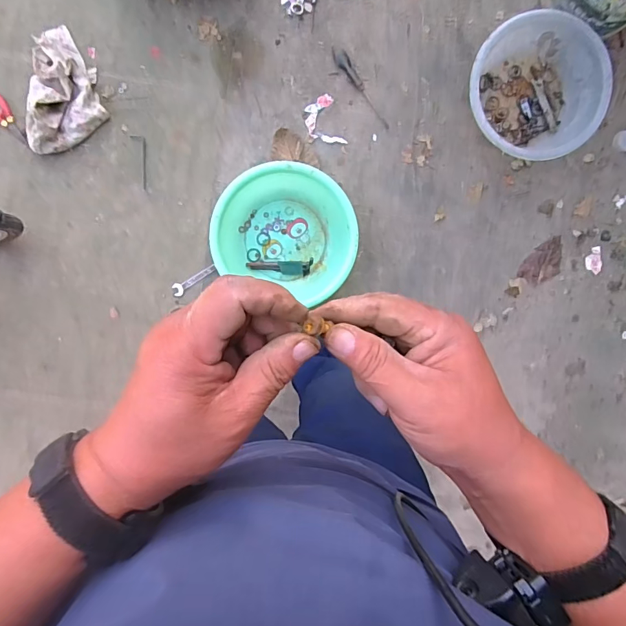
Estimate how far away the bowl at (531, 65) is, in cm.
107.4
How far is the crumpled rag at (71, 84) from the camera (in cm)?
102.2
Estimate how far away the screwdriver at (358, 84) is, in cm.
109.5
